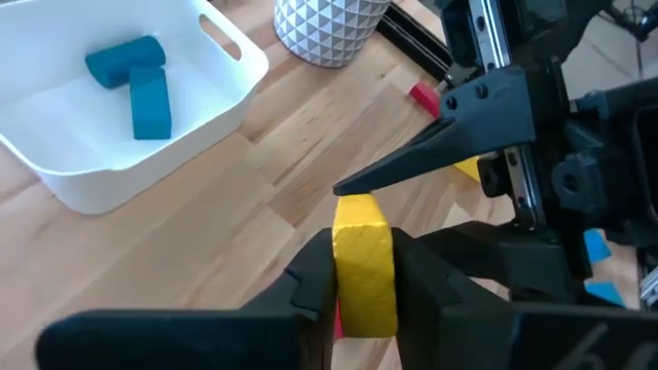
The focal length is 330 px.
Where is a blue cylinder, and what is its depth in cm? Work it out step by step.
Position in the image: (140, 52)
Edge pixels: (92, 74), (164, 50)
Apparent size = √((164 - 92)² + (74 - 50)²) = 76 px
Real size ≈ 6.8 cm
Depth = focal length × real size / apparent size = 330 × 6.8 / 76 = 29.5 cm
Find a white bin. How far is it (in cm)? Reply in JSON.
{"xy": [65, 117], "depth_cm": 28.5}
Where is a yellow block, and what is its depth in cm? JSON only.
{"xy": [362, 230], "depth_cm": 8.6}
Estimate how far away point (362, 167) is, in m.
0.395
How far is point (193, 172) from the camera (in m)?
0.312
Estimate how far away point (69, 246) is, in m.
0.246
